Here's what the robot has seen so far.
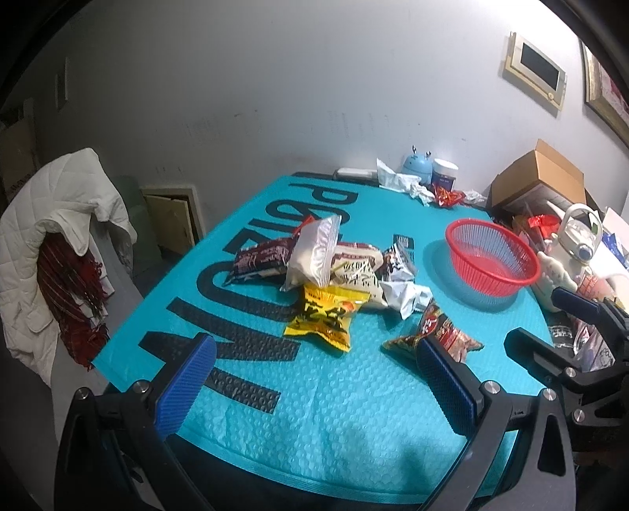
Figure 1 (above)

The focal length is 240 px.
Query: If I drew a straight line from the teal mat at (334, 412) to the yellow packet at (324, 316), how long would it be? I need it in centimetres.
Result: Roughly 9.5 centimeters.
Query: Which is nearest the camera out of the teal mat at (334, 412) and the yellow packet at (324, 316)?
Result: The teal mat.
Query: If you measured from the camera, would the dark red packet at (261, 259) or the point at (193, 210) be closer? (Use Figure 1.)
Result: The dark red packet at (261, 259).
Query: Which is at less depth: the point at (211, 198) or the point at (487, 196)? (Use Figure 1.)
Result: The point at (487, 196).
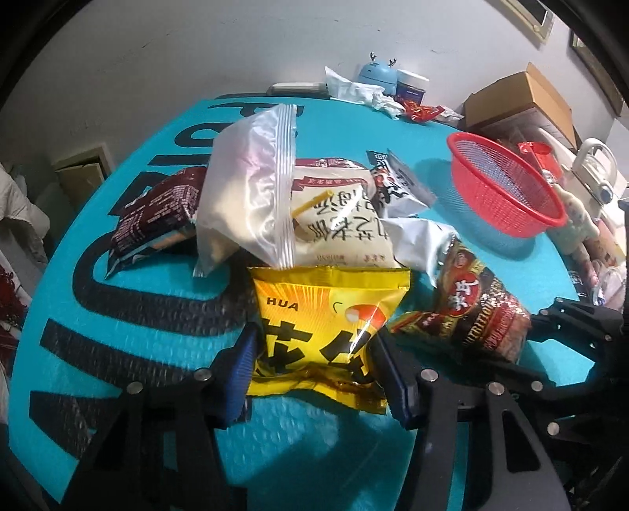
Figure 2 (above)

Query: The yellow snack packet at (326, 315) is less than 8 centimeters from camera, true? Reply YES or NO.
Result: NO.
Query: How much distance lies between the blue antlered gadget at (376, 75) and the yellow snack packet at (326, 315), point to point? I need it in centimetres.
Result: Roughly 50.3 centimeters.
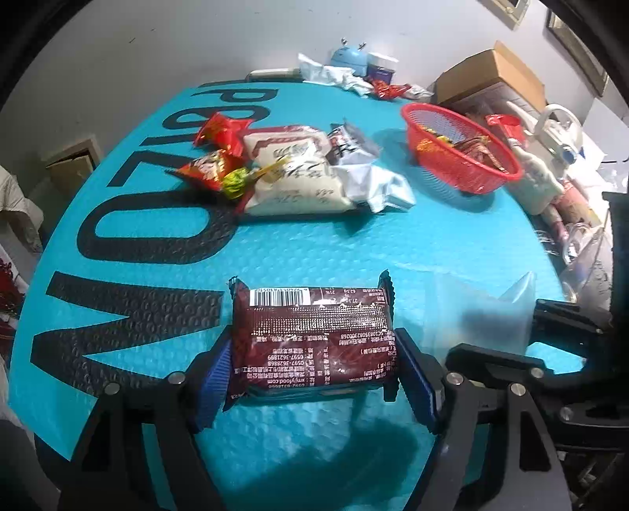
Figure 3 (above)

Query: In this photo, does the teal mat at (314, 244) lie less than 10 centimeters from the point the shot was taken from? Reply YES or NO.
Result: NO.
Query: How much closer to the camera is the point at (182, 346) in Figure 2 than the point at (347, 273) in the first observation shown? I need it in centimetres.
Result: 15.3 centimeters.
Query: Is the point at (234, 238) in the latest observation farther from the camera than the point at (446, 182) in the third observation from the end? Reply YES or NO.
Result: NO.
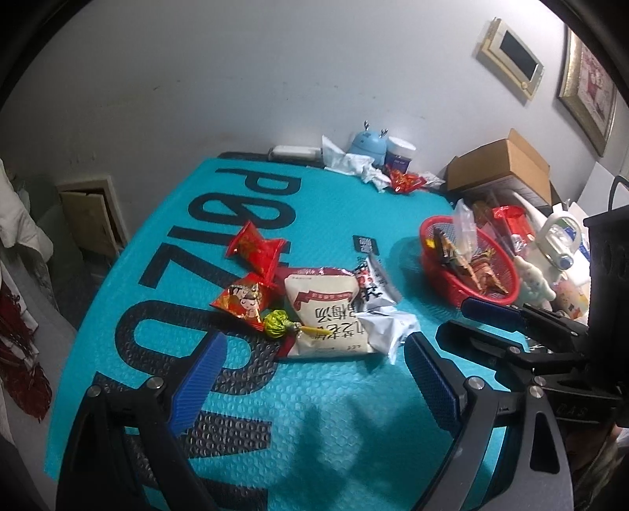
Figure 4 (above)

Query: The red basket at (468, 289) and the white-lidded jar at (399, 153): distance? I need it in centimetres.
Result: Roughly 39.9 centimeters.
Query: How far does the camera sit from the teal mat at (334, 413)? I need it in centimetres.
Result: Roughly 18.1 centimeters.
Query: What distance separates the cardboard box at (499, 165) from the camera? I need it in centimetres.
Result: Roughly 38.1 centimeters.
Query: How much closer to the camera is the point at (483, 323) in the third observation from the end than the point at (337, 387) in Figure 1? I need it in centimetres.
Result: 11.3 centimeters.
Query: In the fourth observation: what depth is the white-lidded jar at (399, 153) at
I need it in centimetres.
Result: Roughly 50.6 centimeters.
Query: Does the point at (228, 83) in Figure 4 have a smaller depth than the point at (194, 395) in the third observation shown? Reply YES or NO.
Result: NO.
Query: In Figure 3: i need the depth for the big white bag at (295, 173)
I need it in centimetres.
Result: Roughly 15.4 centimeters.
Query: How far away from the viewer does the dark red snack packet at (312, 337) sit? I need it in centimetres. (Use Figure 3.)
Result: Roughly 9.5 centimeters.
